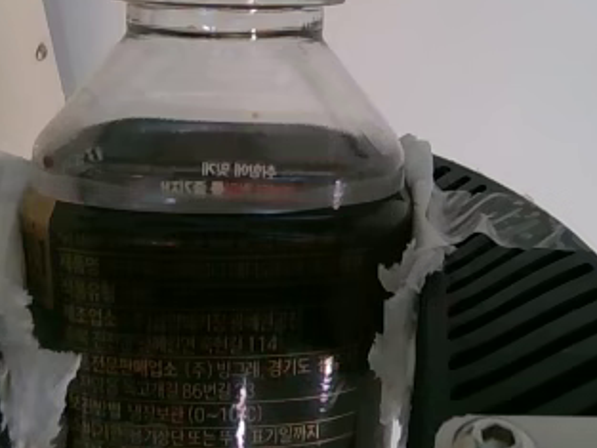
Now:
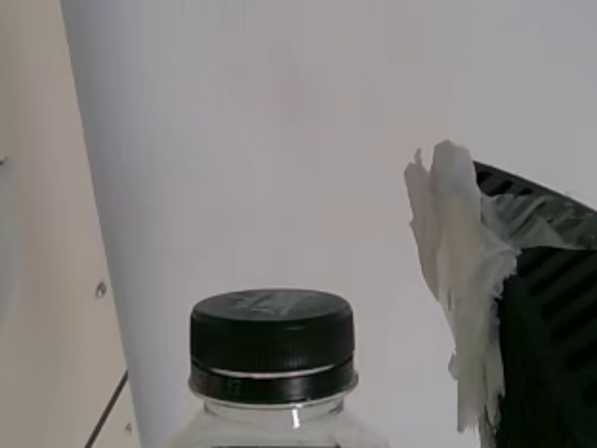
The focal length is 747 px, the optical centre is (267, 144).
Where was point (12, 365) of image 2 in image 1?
out of view
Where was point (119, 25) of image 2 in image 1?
out of view
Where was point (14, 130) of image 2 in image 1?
out of view
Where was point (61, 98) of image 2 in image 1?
out of view
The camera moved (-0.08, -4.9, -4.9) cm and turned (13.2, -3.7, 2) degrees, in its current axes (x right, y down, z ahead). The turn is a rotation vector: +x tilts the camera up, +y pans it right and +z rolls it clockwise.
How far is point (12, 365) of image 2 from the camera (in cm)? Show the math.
In image 1: out of view, so can't triangulate
Depth ≈ 54.9 cm
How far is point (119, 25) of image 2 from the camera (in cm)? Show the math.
In image 1: out of view, so can't triangulate
Depth ≈ 55.7 cm
